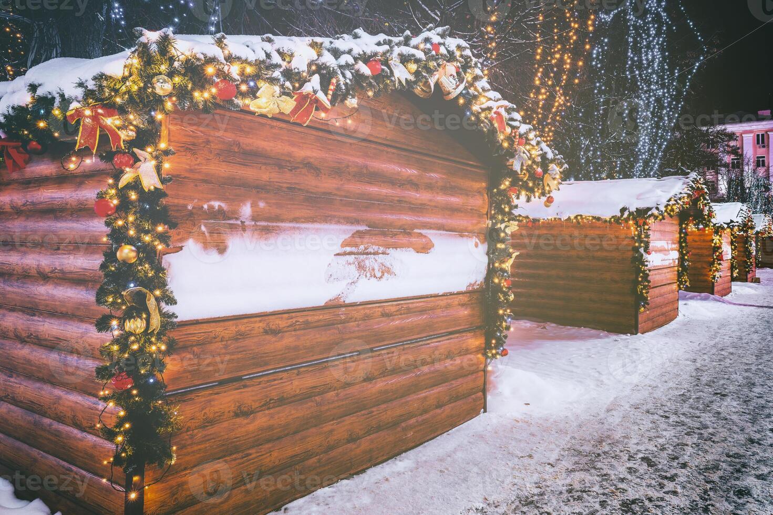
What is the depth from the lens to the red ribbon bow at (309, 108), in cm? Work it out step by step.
Edge pixels: (291, 109), (329, 109)
Real size across the line of sight ≈ 27.2 cm
Size in pixels = 329 − 291 = 38 px
Focal length ≈ 410 px
Distance = focal length × real size ÷ size in pixels = 410 × 27.2 ÷ 38 = 293.5 cm
